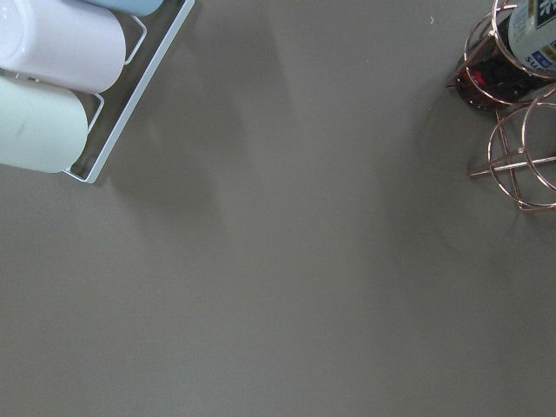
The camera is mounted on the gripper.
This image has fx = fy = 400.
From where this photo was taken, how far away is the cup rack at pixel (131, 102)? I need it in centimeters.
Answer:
Approx. 42.7cm
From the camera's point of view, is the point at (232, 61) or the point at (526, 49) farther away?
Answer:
The point at (232, 61)
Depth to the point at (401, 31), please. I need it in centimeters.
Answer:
Approx. 40.8cm
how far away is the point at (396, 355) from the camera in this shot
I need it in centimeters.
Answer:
Approx. 38.6cm
